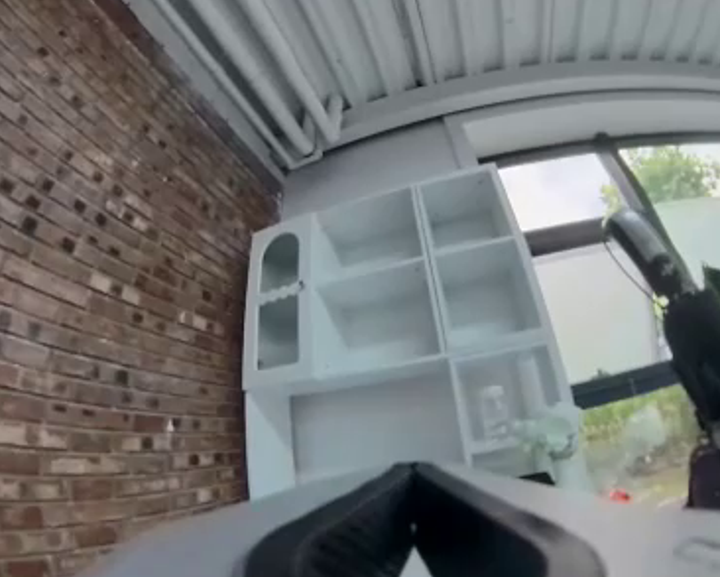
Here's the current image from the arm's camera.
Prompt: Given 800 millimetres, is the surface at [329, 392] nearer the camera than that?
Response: nope

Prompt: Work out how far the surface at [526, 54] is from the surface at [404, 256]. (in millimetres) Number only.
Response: 1420

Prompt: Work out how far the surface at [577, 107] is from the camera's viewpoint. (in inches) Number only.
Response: 50.4

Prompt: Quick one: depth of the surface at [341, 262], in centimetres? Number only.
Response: 125.8

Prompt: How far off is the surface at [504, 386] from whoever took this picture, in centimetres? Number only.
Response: 88.9

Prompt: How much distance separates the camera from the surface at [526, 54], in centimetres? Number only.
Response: 129.3

